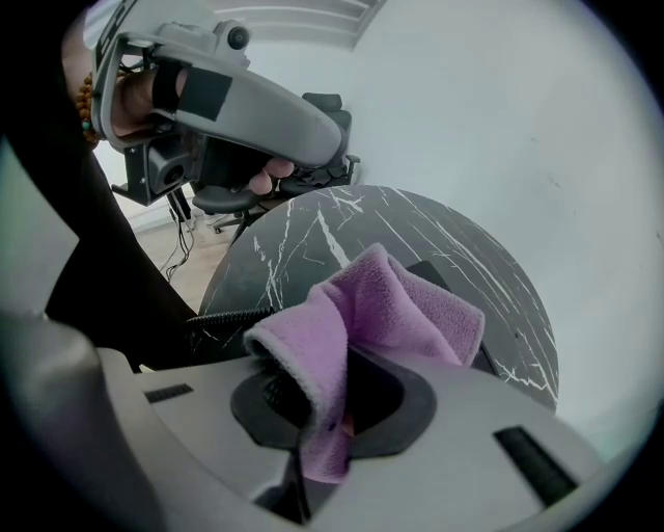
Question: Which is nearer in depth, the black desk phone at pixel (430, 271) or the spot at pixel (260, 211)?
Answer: the black desk phone at pixel (430, 271)

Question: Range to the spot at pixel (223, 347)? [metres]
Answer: 0.145 meters

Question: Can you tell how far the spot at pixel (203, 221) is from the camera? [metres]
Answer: 1.332 meters

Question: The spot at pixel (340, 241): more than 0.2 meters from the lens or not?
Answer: yes

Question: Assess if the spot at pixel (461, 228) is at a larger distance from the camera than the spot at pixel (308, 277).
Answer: yes

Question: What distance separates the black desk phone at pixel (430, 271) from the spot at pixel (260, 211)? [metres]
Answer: 1.386 meters

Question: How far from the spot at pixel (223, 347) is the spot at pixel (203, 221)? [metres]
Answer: 1.830 meters

